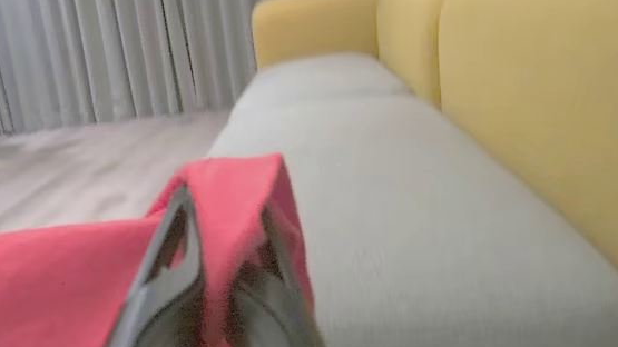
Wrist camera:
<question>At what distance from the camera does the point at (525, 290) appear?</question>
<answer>~0.565 meters</answer>
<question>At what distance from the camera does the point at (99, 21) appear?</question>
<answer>~3.498 meters</answer>
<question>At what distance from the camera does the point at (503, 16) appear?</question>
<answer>~0.995 meters</answer>
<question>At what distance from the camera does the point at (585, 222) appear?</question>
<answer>~0.737 meters</answer>
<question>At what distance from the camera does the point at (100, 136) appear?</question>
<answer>~3.218 meters</answer>
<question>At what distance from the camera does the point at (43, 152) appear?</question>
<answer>~2.950 meters</answer>
